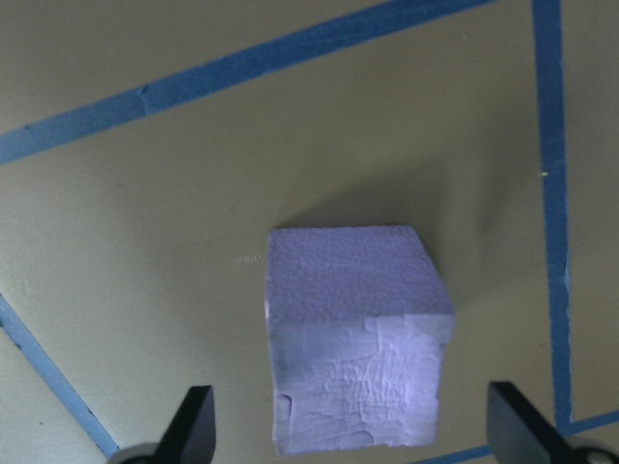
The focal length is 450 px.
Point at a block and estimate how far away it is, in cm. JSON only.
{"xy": [355, 338], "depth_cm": 13.8}
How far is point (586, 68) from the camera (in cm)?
16.5
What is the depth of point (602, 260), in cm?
20.5
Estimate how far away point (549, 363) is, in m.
0.23
